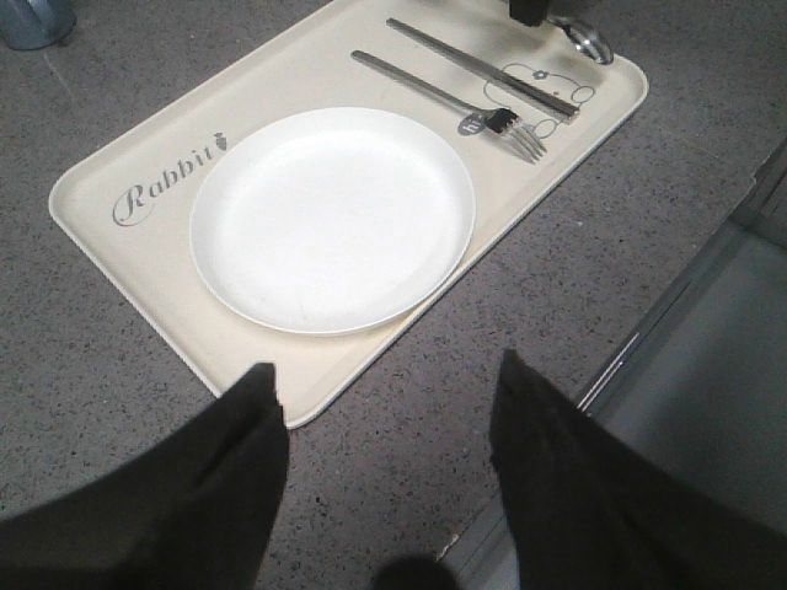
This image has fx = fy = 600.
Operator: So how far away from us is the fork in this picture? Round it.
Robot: Approx. 17 inches.
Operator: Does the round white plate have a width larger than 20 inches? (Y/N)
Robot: N.
